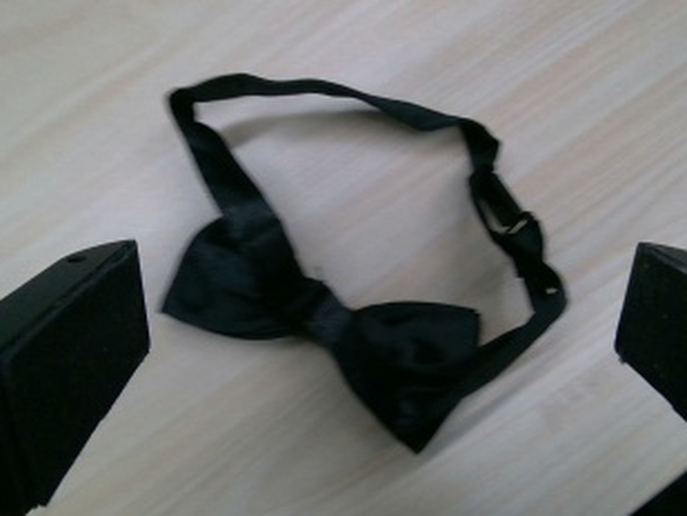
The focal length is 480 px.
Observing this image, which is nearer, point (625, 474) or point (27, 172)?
point (625, 474)

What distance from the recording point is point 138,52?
18.7cm

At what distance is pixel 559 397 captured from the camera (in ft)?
0.52

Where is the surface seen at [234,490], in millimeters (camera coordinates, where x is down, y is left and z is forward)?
(76, 35, 156)

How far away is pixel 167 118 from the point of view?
18.1cm

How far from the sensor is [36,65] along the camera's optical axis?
0.19m

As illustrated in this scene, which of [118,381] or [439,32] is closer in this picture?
[118,381]

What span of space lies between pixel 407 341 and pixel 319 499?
2.33 inches

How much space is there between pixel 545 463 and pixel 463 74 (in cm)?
13.9

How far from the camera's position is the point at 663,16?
0.18 m

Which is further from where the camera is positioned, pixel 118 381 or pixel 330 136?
pixel 330 136

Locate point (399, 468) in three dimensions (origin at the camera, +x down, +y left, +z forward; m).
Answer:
(0.068, -0.018, 0.156)

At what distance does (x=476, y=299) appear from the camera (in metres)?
0.17

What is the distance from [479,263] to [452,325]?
0.03m

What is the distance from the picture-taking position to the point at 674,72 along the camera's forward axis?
0.580 feet

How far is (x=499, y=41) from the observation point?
0.18m

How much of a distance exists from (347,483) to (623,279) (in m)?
0.12

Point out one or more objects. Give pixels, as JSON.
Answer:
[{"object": "black bow tie", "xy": [323, 325]}]
